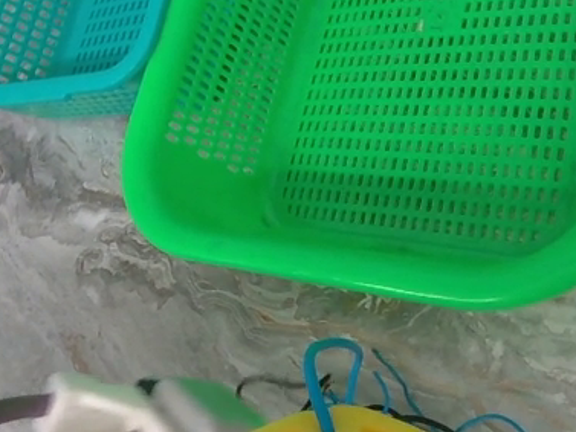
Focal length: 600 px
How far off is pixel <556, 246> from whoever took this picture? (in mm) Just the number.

209

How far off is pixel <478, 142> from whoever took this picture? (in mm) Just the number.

331

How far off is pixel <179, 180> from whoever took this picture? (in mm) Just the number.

342

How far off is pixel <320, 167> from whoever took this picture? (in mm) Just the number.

381

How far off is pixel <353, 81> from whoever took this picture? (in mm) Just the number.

388

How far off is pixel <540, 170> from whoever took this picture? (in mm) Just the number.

309

